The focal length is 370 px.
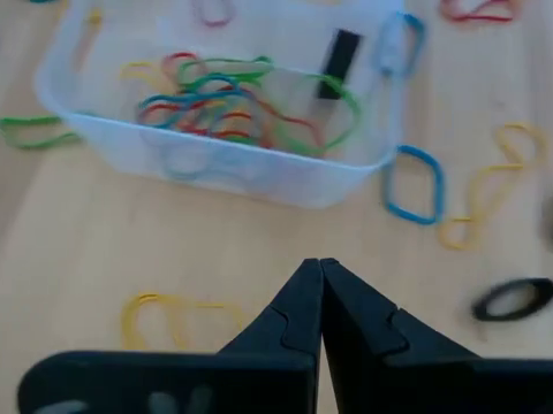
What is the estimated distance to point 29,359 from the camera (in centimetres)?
21.6

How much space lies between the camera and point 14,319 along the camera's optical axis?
8.78 inches

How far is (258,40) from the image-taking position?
321 mm

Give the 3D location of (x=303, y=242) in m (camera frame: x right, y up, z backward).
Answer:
(0.019, -0.025, -0.262)

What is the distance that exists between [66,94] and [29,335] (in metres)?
0.145

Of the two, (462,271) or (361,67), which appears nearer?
(462,271)

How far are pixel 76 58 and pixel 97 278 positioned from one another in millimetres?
180

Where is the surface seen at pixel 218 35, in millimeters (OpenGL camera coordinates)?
(-50, 147, -318)

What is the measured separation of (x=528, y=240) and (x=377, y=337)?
28.1 cm

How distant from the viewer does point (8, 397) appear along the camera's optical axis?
0.683ft

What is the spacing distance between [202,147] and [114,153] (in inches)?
2.81

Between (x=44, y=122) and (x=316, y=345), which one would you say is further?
(x=44, y=122)

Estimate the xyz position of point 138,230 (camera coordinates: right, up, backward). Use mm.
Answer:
(-93, -16, -251)

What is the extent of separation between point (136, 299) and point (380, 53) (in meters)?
0.285

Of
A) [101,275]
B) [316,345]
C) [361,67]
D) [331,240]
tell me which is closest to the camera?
[316,345]

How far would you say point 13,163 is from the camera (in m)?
0.258

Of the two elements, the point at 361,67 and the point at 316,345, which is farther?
the point at 361,67

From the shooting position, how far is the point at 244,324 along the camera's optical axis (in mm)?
238

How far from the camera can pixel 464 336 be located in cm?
25.1

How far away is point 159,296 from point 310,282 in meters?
0.176

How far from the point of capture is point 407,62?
1.089ft

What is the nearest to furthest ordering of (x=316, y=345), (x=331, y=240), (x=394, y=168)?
1. (x=316, y=345)
2. (x=331, y=240)
3. (x=394, y=168)

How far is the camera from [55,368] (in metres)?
0.035
